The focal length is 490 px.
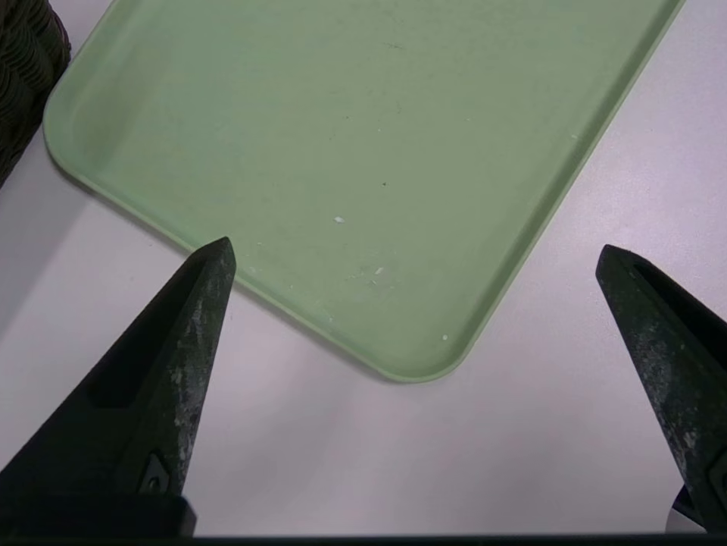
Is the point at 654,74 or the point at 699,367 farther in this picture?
the point at 654,74

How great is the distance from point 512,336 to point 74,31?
309 millimetres

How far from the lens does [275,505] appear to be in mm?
269

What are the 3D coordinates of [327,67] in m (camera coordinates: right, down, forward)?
(-0.020, -0.117, 0.280)

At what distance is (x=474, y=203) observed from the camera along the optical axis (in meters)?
0.271

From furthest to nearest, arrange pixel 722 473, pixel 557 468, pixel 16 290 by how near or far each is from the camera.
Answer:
pixel 16 290 > pixel 557 468 > pixel 722 473

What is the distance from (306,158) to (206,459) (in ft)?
0.580

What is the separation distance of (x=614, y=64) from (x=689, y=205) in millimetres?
91

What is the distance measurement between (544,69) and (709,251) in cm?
13.8

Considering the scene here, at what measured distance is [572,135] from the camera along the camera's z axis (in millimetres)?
271

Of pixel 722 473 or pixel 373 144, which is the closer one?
pixel 722 473

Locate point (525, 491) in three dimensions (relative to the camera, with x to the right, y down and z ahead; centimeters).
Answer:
(8.9, 11.9, 26.3)

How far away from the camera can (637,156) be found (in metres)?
0.270

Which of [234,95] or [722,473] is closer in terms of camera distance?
[722,473]

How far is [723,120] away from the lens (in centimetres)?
26.9

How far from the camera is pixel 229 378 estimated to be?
0.901ft

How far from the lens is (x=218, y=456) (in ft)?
0.894

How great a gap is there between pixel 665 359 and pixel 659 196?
0.216 metres

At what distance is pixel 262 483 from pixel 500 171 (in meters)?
0.218

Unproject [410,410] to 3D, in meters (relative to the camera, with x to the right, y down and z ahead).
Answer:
(0.026, 0.076, 0.269)

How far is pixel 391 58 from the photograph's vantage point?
0.278 meters

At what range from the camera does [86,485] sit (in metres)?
0.063

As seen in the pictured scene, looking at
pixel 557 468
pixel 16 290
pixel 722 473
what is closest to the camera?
pixel 722 473
